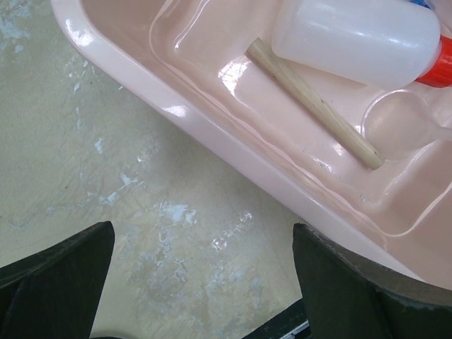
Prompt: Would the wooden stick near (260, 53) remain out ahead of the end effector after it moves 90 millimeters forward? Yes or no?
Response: Yes.

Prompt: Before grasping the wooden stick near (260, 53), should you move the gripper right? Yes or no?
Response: Yes.

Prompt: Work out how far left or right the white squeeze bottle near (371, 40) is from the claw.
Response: Approximately 11.1 centimeters to the right.

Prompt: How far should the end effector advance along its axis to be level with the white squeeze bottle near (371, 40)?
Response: Close to 12.9 centimeters.

